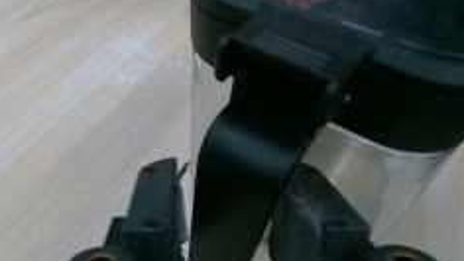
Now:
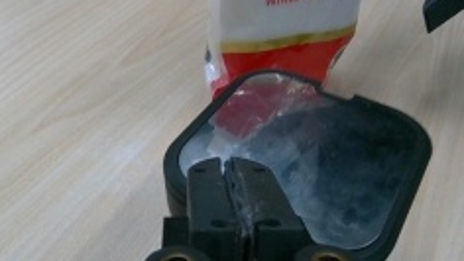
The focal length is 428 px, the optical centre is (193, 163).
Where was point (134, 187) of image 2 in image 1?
[144, 81]
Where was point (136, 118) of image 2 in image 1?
[138, 9]
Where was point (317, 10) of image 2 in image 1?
out of view
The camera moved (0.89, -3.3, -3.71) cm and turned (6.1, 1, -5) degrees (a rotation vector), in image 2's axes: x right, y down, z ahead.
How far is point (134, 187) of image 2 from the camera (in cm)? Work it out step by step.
Match in image 1: (144, 81)
Lens distortion: small
With the camera's turn undone = (144, 81) rotated by (-6.1, -1, 5) degrees = (142, 123)
Disparity in y = 123 − 187 = -64 px
Pixels from centre = 123 − 163 = -40 px
Depth = (focal length × move down − pixels from centre × move ahead) ÷ disparity = (428 × (-3.3) − (-40) × (-3.71)) ÷ (-64) = (-1412.4 − 148.4) ÷ (-64) = -1560.8 ÷ (-64) = 24.4 cm
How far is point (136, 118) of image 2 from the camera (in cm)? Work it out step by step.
Match in image 1: (138, 9)
Lens distortion: small
With the camera's turn undone = (138, 9) rotated by (-6.1, -1, 5) degrees = (144, 54)
Disparity in y = 54 − 118 = -64 px
Pixels from centre = 54 − 163 = -109 px
Depth = (focal length × move down − pixels from centre × move ahead) ÷ disparity = (428 × (-3.3) − (-109) × (-3.71)) ÷ (-64) = (-1412.4 − 404.39) ÷ (-64) = -1816.79 ÷ (-64) = 28.4 cm
